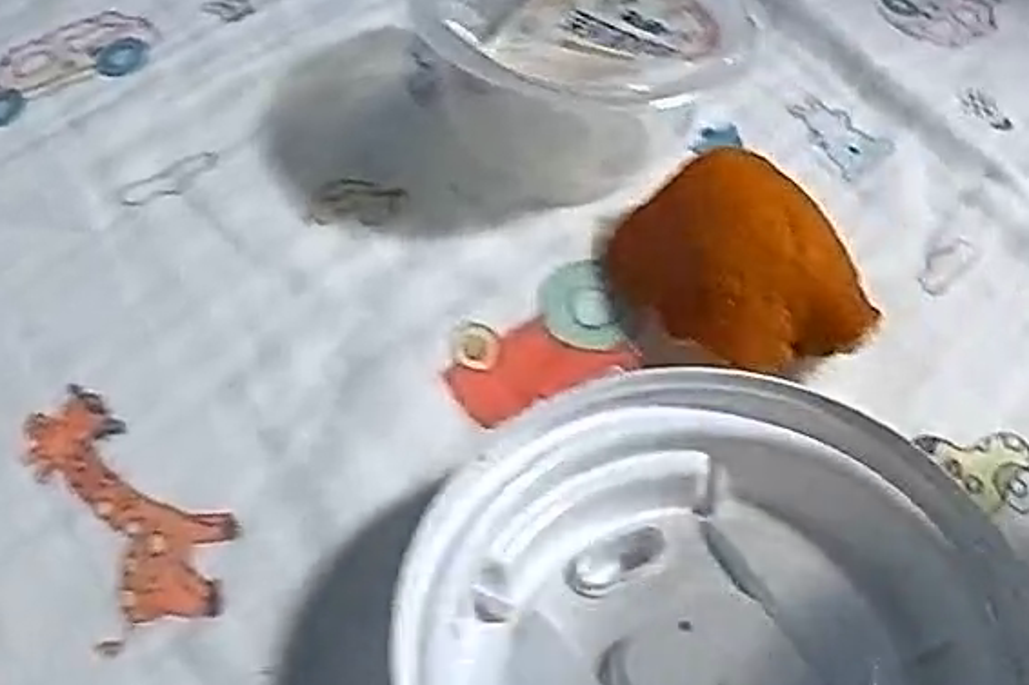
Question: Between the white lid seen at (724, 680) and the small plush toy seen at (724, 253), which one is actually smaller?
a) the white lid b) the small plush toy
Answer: b

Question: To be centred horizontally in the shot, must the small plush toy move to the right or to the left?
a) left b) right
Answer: a

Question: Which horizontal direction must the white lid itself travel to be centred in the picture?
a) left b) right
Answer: a

